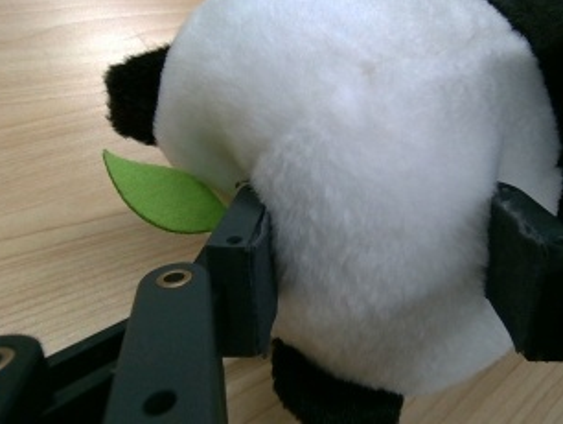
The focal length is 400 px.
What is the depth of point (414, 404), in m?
0.151
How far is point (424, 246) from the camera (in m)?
0.097
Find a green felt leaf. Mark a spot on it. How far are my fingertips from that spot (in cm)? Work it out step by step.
Where the fingertips would meet: pixel (372, 210), depth ≈ 11.2 cm
Green felt leaf: pixel (164, 194), depth ≈ 11.8 cm
Ahead = object depth - fingertip depth = 11.8 - 11.2 = 0.6 cm
Right of the fingertips ≈ -6.1 cm
Down from the fingertips ≈ -0.4 cm
Straight-line distance = sqrt(ahead^2 + right^2 + down^2) = sqrt(0.6^2 + (-6.1)^2 + (-0.4)^2) = 6.1 cm
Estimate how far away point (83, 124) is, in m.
0.184
